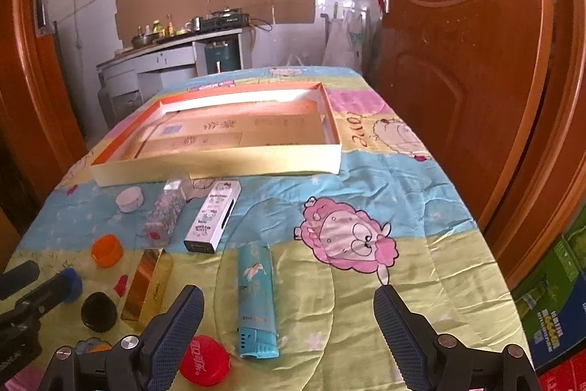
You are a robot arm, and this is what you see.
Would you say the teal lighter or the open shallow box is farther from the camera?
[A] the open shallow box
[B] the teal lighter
A

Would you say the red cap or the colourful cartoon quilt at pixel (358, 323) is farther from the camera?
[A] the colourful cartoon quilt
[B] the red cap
A

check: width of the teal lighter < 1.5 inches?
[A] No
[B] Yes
B

